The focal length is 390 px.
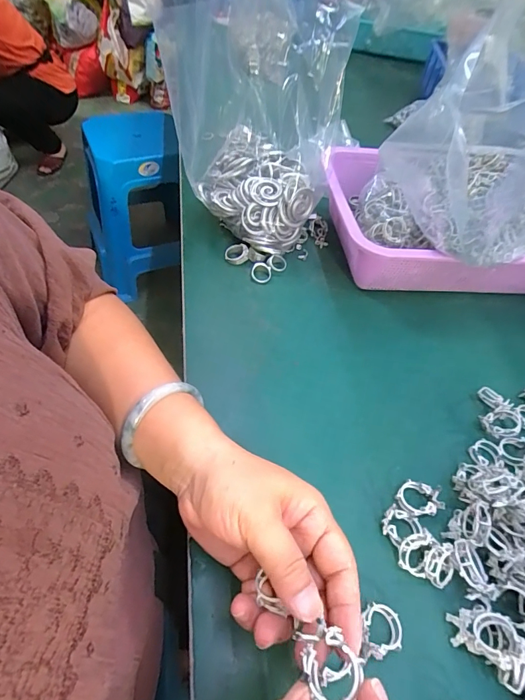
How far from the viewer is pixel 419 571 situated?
0.287 metres

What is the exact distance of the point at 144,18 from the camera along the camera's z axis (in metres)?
1.764

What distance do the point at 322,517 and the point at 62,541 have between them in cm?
13.5

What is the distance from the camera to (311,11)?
1.121 ft

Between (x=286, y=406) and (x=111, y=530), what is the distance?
0.619 feet

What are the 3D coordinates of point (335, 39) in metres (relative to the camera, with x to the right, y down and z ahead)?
(0.070, -0.295, 0.364)

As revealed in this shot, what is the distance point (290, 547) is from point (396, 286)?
34.3 cm

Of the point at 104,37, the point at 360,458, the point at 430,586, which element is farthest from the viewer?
the point at 104,37

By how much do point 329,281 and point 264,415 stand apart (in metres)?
0.204

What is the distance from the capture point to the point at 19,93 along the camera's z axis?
1512 millimetres

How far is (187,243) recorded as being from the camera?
47.3cm

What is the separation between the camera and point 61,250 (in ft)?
0.887

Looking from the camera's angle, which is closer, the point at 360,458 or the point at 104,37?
the point at 360,458

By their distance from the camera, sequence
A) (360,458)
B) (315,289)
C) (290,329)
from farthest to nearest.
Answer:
(315,289) > (290,329) > (360,458)

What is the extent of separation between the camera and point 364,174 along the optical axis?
520mm

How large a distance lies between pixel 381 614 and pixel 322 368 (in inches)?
7.88

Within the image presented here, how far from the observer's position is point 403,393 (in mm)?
388

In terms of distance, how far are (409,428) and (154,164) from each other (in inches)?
39.63

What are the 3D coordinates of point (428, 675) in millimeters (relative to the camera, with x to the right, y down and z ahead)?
(104, 203, 256)

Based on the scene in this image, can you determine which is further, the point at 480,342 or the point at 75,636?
the point at 480,342

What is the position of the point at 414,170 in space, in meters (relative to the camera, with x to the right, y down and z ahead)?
(0.171, -0.202, 0.438)

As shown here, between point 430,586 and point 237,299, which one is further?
point 237,299

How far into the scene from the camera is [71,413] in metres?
0.202
